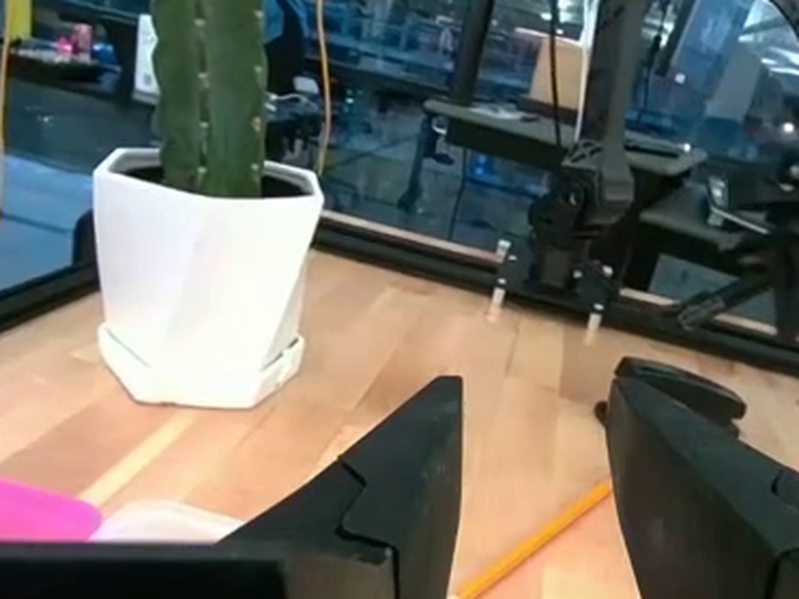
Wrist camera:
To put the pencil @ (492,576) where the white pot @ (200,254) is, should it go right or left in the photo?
left
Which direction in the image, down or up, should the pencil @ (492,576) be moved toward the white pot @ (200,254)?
up
